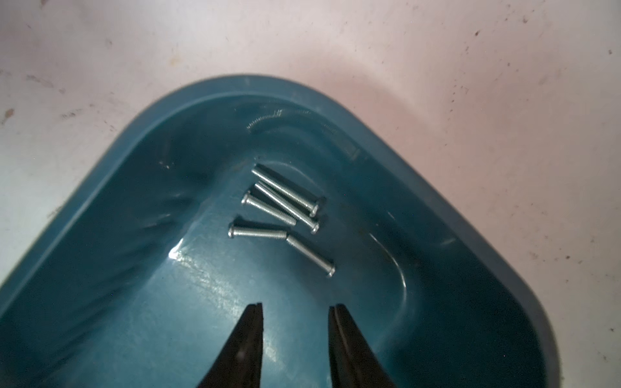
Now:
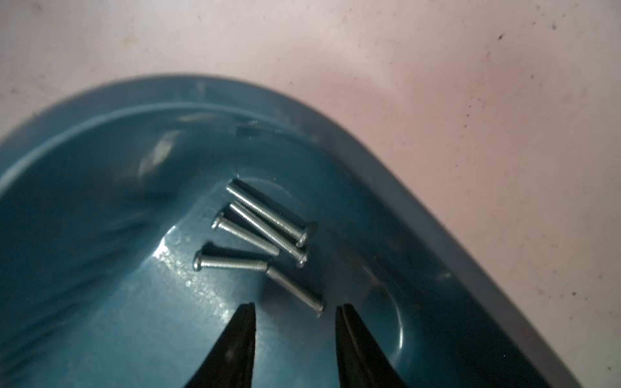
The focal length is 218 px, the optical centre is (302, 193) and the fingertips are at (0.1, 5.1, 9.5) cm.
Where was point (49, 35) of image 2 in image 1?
[116, 61]
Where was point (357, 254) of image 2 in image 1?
[362, 223]
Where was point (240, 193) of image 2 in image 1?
[262, 175]
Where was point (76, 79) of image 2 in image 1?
[136, 93]
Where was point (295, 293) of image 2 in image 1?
[310, 257]
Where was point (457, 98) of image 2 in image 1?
[442, 87]
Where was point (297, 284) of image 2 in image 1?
[311, 250]
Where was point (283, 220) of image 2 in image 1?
[298, 195]
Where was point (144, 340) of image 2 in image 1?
[183, 304]
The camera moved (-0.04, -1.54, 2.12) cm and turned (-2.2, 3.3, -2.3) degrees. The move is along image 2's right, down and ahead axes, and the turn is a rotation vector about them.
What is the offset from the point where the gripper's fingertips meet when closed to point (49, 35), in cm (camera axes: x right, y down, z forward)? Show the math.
Same point in image 1: (116, 61)
Lens distortion: small
Corrected for the turn = (116, 61) rotated by (2.2, -3.3, 2.3) degrees = (94, 33)
Disparity in x = 94 - 49 = 45 px
Pixels from centre = 94 - 302 = -208 px
Depth = (focal length · move right - pixels from centre · move ahead) / disparity = (218 · (-0.04) - (-208) · 2.12) / 45 = (-8.72 - (-440.96)) / 45 = 432.24 / 45 = 9.6 cm
Right of the camera ≈ -11.2 cm
Down from the camera ≈ -6.6 cm
Offset = (right, down, depth) - fingertips = (-11.2, -6.6, 9.6) - (0.1, 5.1, 9.5) = (-11.3, -11.7, 0.1) cm
Between the fingers? no
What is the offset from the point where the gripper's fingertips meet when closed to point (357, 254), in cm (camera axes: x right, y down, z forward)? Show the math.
Same point in image 1: (362, 223)
Lens distortion: small
Corrected for the turn = (362, 223) rotated by (2.2, -3.3, 2.3) degrees = (347, 216)
Disparity in y = 216 - 254 = -38 px
Pixels from centre = 216 - 193 = 23 px
Depth = (focal length · move down - pixels from centre · move ahead) / disparity = (218 · (-1.54) - 23 · 2.12) / (-38) = (-335.72 - 48.76) / (-38) = -384.48 / (-38) = 10.1 cm
Right of the camera ≈ 2.6 cm
Down from the camera ≈ 2.6 cm
Offset = (right, down, depth) - fingertips = (2.6, 2.6, 10.1) - (0.1, 5.1, 9.5) = (2.5, -2.5, 0.6) cm
Between the fingers? no
